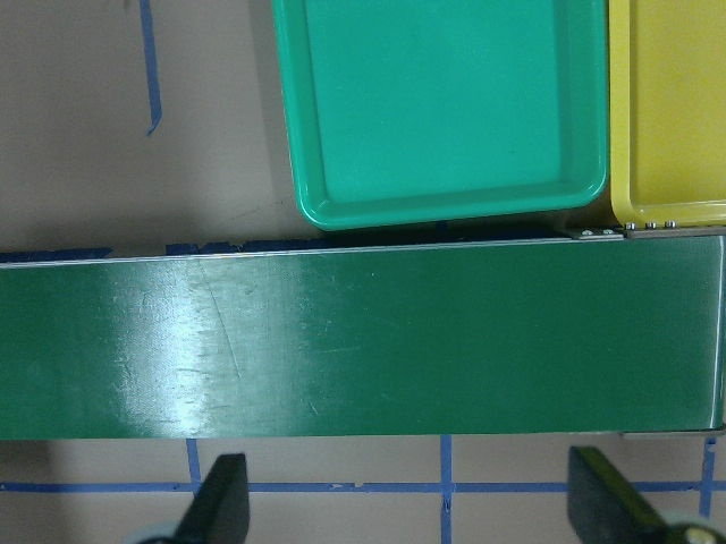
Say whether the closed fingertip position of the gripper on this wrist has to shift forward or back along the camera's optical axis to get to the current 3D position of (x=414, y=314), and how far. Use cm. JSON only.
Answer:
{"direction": "forward", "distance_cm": 23.9}

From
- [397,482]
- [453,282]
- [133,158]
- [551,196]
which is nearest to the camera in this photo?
[453,282]

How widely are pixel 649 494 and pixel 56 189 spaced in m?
0.61

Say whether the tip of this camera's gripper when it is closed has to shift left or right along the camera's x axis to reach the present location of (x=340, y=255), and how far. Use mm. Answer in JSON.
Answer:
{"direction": "left", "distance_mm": 30}

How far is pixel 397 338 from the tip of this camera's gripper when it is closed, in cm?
24.4

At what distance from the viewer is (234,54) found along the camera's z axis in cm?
44.6

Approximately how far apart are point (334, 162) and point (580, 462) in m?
0.35

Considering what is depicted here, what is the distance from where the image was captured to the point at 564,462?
1.601ft

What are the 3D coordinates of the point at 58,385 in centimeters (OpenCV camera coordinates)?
(-25.4, 9.4, 43.6)

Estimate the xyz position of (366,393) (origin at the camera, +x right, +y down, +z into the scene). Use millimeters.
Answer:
(1, 96, 414)

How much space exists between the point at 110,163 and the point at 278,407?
26.5cm

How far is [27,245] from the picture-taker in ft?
1.62

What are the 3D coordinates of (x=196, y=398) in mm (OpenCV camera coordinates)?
(-136, 102, 427)

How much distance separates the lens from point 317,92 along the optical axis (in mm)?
441

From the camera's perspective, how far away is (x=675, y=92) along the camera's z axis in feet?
1.38

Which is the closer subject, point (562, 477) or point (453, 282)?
point (453, 282)

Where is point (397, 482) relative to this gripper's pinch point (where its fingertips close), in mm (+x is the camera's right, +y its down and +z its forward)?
(19, 144, 345)

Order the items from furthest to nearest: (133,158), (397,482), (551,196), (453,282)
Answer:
(397,482), (133,158), (551,196), (453,282)

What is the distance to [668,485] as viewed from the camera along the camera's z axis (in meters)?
0.48

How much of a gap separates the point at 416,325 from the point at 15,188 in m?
0.39

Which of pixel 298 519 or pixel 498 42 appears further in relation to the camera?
pixel 298 519

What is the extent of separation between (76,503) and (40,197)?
312 mm

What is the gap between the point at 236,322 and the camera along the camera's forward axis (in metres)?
0.41

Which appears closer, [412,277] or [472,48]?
[412,277]

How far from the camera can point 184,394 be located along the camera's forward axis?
42.7 centimetres

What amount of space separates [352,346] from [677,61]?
34.2 cm

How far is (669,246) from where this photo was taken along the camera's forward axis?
1.228ft
